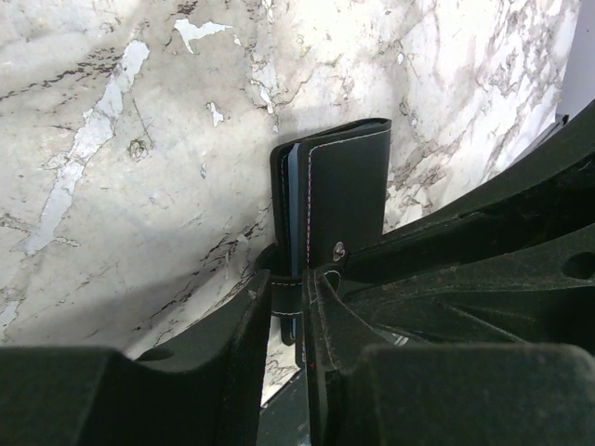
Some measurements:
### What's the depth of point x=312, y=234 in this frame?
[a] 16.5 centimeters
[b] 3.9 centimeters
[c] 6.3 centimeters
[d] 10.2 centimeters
a

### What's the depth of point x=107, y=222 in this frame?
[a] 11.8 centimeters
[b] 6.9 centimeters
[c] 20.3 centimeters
a

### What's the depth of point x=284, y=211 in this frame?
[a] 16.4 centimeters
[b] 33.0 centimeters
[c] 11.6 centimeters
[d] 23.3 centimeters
a

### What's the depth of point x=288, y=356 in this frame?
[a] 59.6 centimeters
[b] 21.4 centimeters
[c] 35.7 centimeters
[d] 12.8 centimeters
b

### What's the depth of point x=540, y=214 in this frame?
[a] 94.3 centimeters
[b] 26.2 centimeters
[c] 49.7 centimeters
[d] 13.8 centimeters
d

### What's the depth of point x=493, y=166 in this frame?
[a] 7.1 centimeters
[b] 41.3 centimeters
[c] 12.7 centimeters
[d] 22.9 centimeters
b

